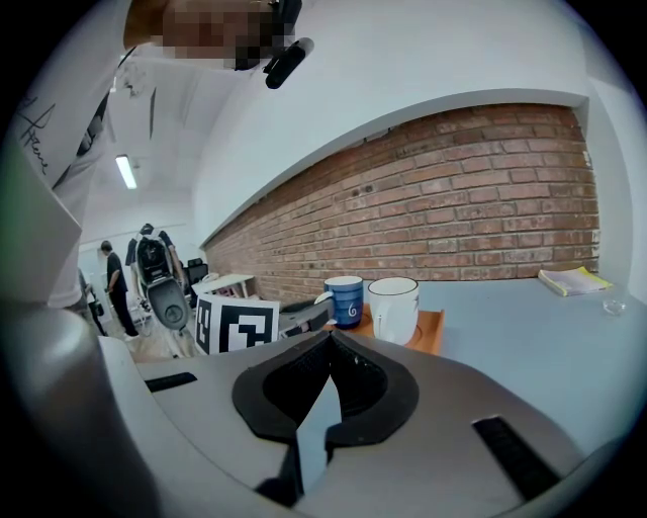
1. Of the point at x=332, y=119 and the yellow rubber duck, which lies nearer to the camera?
I don't see the yellow rubber duck anywhere in the frame.
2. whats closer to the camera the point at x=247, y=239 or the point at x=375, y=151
the point at x=375, y=151
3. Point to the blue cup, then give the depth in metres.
x=346, y=298, 0.273 m
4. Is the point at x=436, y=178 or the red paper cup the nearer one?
I don't see the red paper cup anywhere in the frame.
